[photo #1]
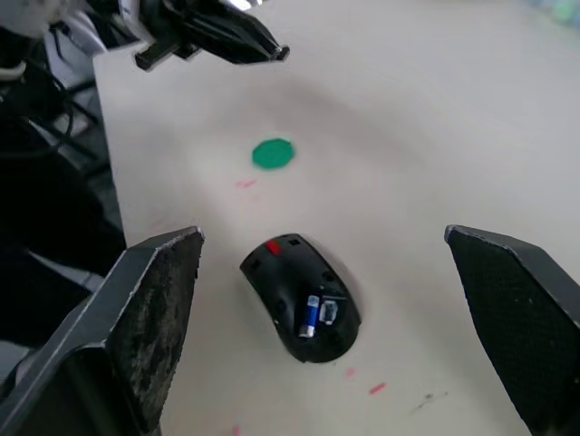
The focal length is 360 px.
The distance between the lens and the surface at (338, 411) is 21.2 cm.
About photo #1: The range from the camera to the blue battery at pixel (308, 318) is 23.3 cm.
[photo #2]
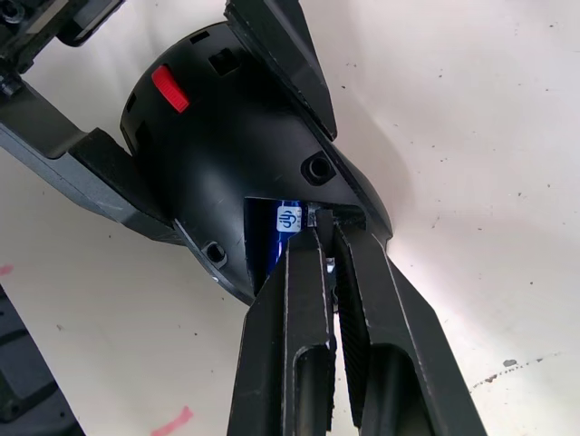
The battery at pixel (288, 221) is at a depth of 10.7 cm.
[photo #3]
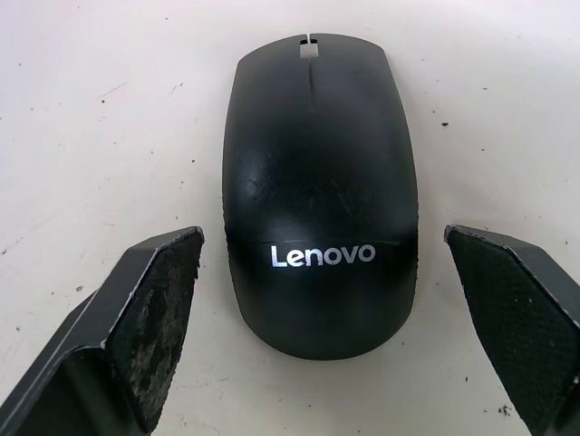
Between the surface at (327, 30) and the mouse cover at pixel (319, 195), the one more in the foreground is the mouse cover at pixel (319, 195).
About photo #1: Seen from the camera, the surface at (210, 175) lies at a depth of 37.9 cm.
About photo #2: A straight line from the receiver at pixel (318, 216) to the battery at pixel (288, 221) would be 1.0 cm long.
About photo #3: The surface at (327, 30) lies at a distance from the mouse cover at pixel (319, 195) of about 8.5 cm.
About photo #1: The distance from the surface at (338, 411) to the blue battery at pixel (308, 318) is 5.7 cm.
